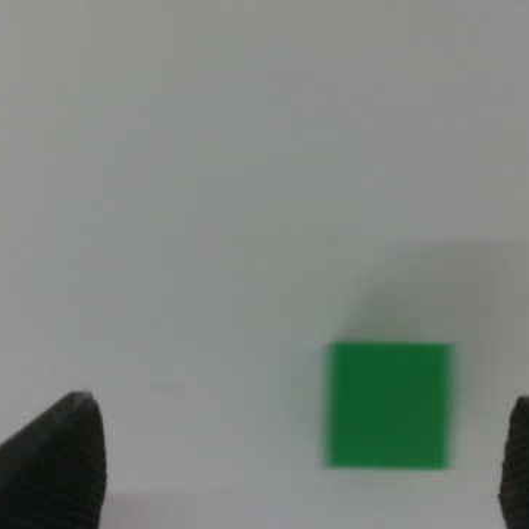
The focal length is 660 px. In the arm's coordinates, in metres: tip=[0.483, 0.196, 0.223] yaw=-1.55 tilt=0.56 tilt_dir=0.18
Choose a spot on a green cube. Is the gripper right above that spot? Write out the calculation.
Green cube: at (388, 404)
Going straight down, the gripper lands at: (323, 413)
Error right in the image ≈ 0.027 m
Error up in the image ≈ 0.005 m
Image right, in the arm's axes = (cos(yaw), sin(yaw)) = (cos(-1.55), sin(-1.55)) = (0.021, -1.000)
Image up, in the arm's axes = (-sin(yaw), cos(yaw)) = (1.000, 0.021)
Move = error right × image right + error up × image up = 0.027 × (0.021, -1.000) + 0.005 × (1.000, 0.021) = (0.006, -0.027) m
Target = tip + move = (0.483, 0.196) + (0.006, -0.027) = (0.489, 0.169) m
Length of the move = √(0.006² + (-0.027)²) = 0.028 m
Lined up (within 0.02 m)? 0.028 ≥ 0.02, so no
